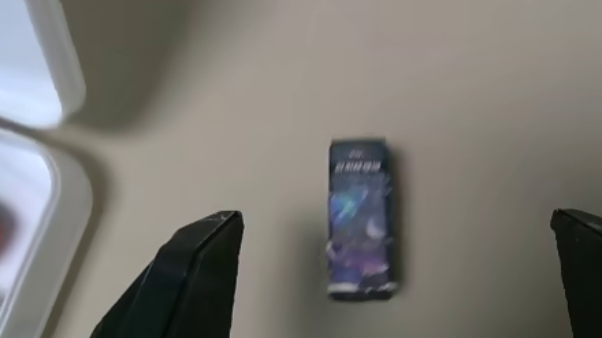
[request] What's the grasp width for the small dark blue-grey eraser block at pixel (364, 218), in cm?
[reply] I'd estimate 1.8 cm.
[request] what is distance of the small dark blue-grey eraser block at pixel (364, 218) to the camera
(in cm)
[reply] Roughly 14.5 cm from the viewpoint.
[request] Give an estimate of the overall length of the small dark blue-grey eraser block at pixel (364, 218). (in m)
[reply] About 0.044 m, I think.
